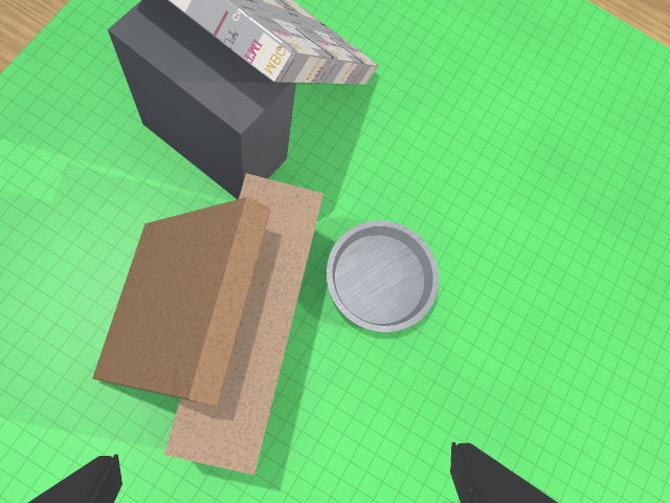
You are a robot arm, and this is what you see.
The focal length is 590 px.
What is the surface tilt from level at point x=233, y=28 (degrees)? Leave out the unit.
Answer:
40
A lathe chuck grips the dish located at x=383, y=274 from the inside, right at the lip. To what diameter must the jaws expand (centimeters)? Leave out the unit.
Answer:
5.1
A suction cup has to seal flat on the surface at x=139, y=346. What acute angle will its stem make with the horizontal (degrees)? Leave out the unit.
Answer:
36
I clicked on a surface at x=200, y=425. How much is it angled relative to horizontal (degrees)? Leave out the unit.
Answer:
0
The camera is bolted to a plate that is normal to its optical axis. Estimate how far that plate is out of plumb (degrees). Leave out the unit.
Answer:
72
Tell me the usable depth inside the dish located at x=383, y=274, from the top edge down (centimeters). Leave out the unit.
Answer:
0.8
